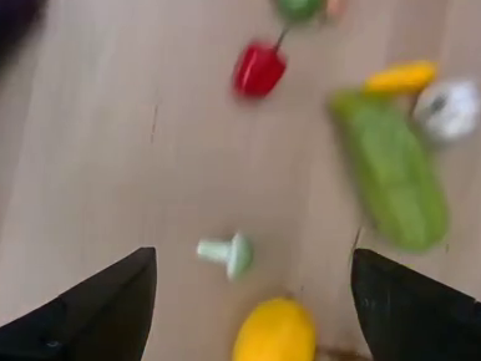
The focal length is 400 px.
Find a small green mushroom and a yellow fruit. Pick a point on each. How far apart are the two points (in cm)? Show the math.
Small green mushroom: pixel (231, 253), depth ~ 26.1 cm
Yellow fruit: pixel (274, 344), depth ~ 25.1 cm
Difference in the image plane ~ 6.2 cm
Depth difference = 26.1 - 25.1 = 1.0 cm
Distance = sqrt(difference in the image plane**2 + depth difference**2) = sqrt(6.2**2 + 1.0**2) = 6.3 cm
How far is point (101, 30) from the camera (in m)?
0.249
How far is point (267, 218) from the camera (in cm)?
28.6
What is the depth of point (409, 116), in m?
0.314
